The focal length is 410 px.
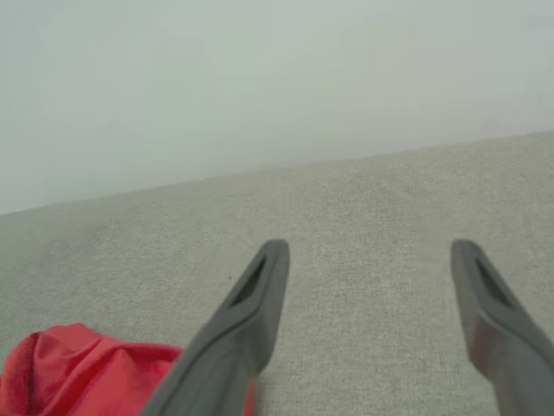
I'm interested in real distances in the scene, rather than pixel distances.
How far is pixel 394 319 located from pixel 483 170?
194mm

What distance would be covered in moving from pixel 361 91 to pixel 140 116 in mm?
363

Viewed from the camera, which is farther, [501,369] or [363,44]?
[363,44]

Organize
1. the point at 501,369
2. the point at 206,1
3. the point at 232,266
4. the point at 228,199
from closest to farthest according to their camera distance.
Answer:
the point at 501,369
the point at 232,266
the point at 228,199
the point at 206,1

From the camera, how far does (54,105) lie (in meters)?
0.761

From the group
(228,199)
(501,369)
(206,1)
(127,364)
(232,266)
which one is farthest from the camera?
(206,1)

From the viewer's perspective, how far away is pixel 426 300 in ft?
0.840

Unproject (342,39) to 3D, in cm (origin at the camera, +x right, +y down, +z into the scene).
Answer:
(9.0, -23.1, 56.8)

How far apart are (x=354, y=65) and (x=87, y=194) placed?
56.4cm

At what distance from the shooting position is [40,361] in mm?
250

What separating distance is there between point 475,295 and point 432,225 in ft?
0.826

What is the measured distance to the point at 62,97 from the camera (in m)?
0.746

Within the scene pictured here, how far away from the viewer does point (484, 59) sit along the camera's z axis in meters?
0.526

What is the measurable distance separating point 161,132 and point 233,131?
0.409 ft

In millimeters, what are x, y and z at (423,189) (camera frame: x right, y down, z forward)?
(135, -18, 365)

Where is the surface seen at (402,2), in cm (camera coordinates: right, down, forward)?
(16.1, -26.6, 52.1)

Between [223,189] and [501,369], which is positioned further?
[223,189]

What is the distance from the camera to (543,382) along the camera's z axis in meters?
0.059

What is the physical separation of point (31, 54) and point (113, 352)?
0.636m

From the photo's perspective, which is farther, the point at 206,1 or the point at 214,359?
the point at 206,1

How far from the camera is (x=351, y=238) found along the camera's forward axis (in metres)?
0.337

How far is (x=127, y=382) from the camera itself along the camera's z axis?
22.6cm

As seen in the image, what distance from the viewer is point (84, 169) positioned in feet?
2.709
